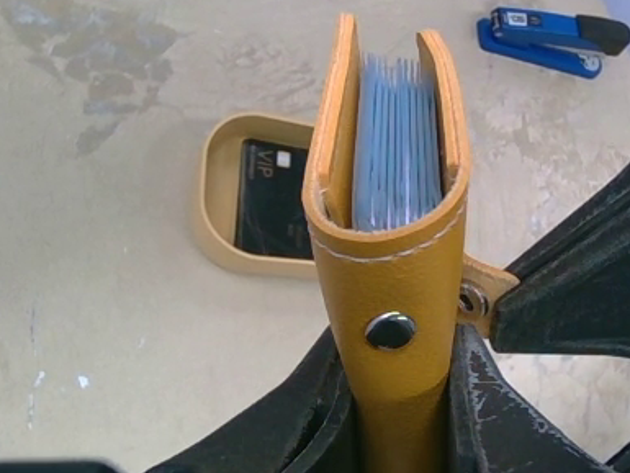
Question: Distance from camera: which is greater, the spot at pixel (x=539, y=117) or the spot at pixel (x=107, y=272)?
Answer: spot at pixel (x=539, y=117)

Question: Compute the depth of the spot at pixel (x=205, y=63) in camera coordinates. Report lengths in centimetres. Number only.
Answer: 52.3

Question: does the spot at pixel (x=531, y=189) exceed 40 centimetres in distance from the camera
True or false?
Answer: True

